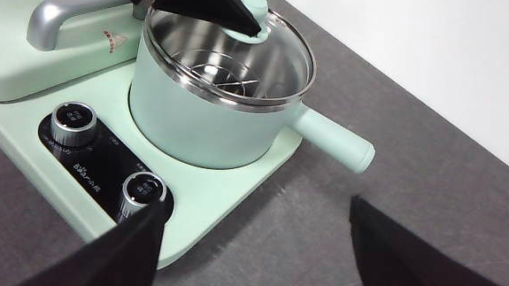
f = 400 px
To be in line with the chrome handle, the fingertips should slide 6 inches to the left.
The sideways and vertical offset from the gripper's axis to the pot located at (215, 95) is 1 inch to the left and 1 inch down.
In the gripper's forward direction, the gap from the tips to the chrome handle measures 9 inches.
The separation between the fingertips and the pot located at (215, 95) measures 7 inches.
